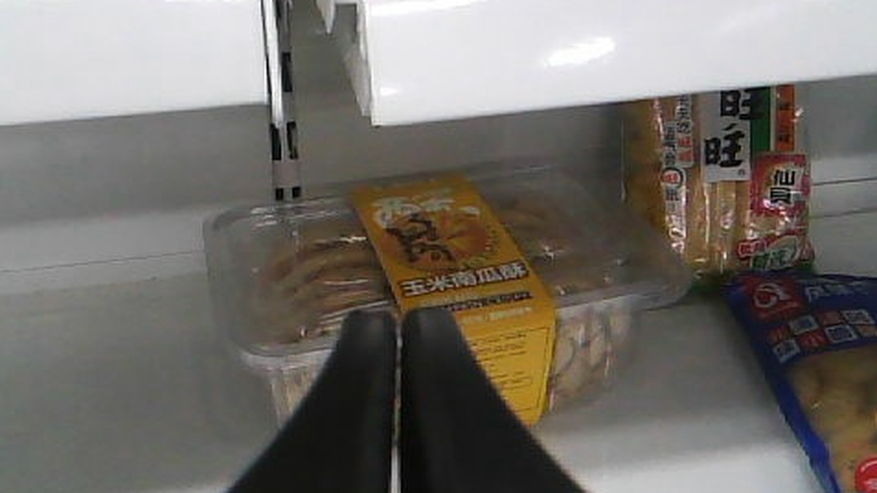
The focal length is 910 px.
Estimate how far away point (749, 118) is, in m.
0.574
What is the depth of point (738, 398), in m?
0.506
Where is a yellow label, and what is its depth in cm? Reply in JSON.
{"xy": [447, 256], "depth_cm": 47.1}
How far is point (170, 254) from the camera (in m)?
0.632
